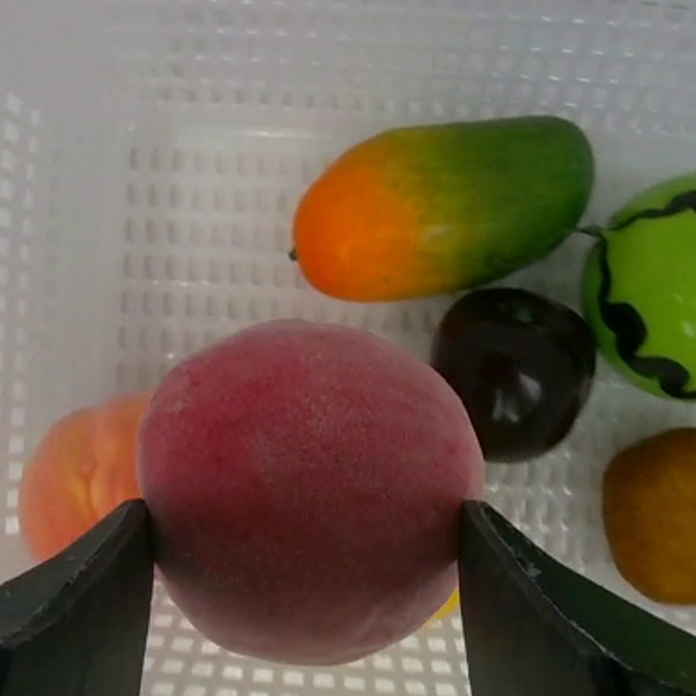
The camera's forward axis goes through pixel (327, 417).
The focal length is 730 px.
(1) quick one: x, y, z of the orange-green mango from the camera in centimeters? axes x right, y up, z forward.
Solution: (4.2, 7.6, 25.3)
